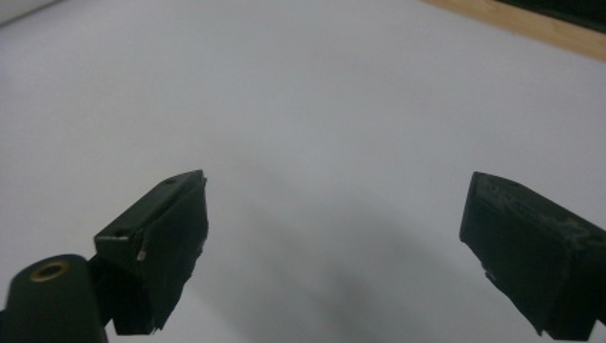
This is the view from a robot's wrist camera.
distance between the surface at (256, 93) and the surface at (233, 320) - 18 cm
viewer distance to the surface at (552, 160) - 23 cm
the surface at (590, 203) camera depth - 21 cm
